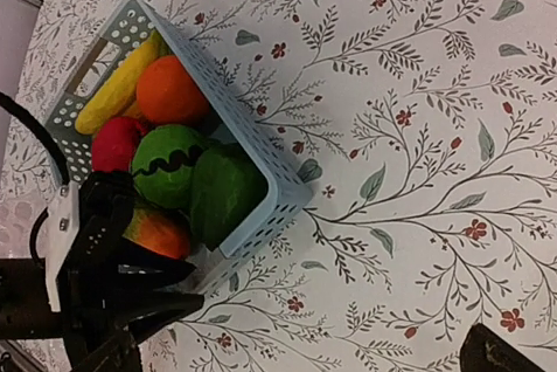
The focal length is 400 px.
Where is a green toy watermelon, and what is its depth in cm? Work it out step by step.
Location: (169, 151)
Opposite edges: (153, 203), (179, 125)
Apparent span = sqrt((179 - 153)^2 + (203 - 125)^2) = 82 px
True span ≈ 7.2 cm
Depth = focal length * true span / apparent span = 400 * 7.2 / 82 = 35.1 cm
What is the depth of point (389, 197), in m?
0.31
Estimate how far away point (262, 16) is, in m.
0.40
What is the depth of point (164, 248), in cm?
33.2
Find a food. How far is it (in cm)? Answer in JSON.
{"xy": [115, 96], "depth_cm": 38.3}
